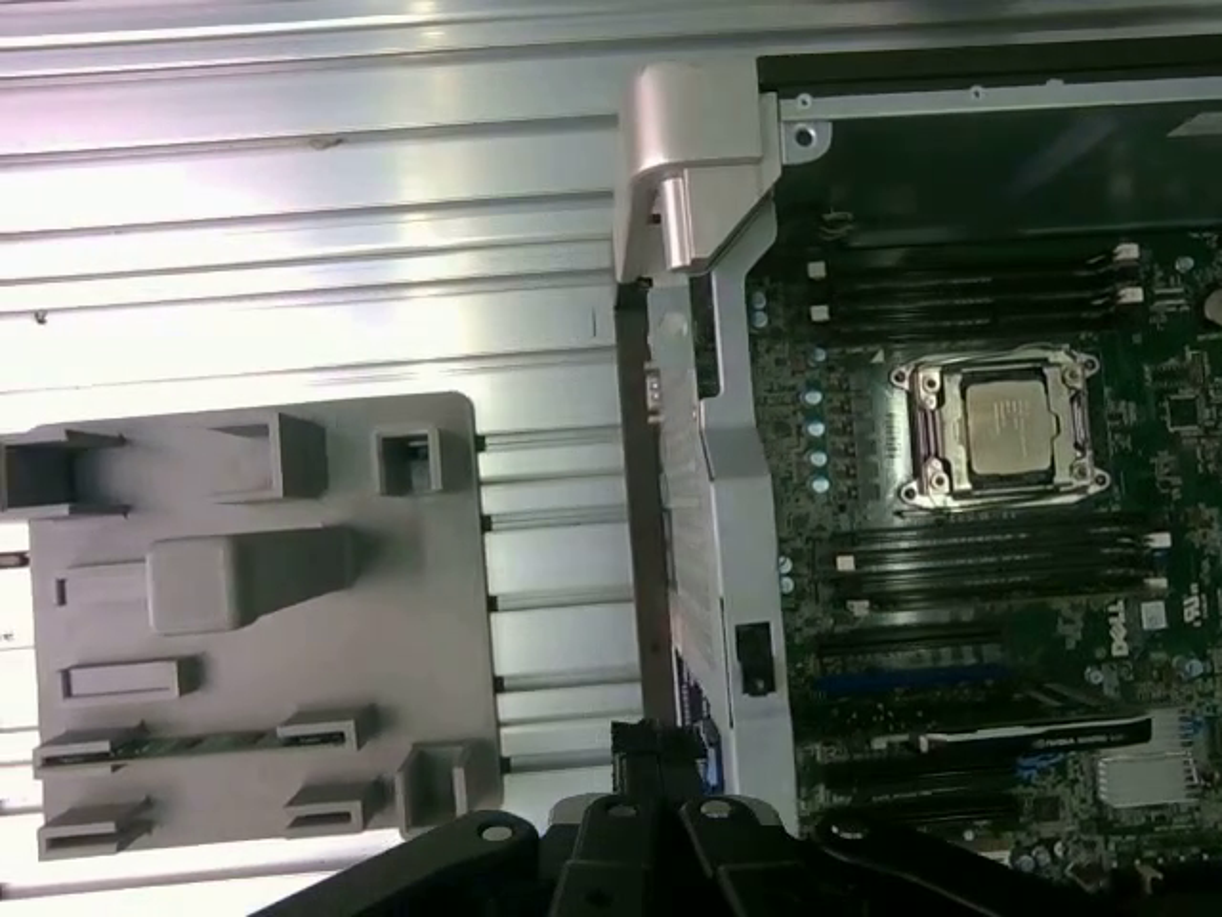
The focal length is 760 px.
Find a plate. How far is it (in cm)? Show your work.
Position in the image: (251, 652)
Endpoints: (233, 411), (267, 837)
Size in the image = √((267 − 233)² + (837 − 411)²) = 427 px
True size ≈ 20.4 cm
Distance from the camera = focal length × true size ÷ size in the image = 760 × 20.4 ÷ 427 = 36.3 cm
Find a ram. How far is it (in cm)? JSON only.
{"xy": [182, 742], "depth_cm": 35.4}
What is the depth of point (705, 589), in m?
0.237
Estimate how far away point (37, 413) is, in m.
0.372
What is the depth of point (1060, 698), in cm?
30.7
